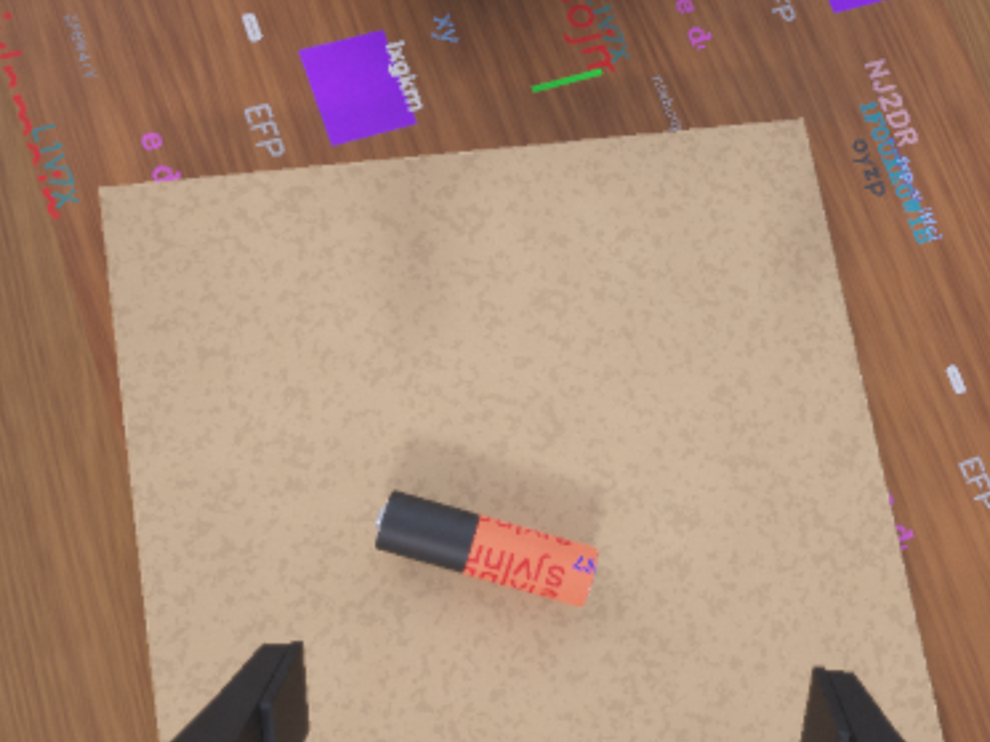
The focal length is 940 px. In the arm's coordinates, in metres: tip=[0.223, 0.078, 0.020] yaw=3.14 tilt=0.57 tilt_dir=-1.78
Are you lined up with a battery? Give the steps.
Battery: pixel (485, 549)
Where the gripper would land: (517, 670)
Error right in the image: about -0.010 m
Error up in the image: about 0.027 m
Image right, in the arm's axes = (cos(yaw), sin(yaw)) = (cos(3.14), sin(3.14)) = (-1.000, 0.002)
Image up, in the arm's axes = (-sin(yaw), cos(yaw)) = (-0.002, -1.000)
Move = error right * image right + error up * image up = -0.010 * (-1.000, 0.002) + 0.027 * (-0.002, -1.000) = (0.010, -0.027) m
Goal = tip + move = (0.223, 0.078) + (0.010, -0.027) = (0.233, 0.051) m
Distance to move = sqrt(0.010^2 + (-0.027)^2) = 0.029 m
Lined up (within 0.02 m)? 0.029 >= 0.02, so no
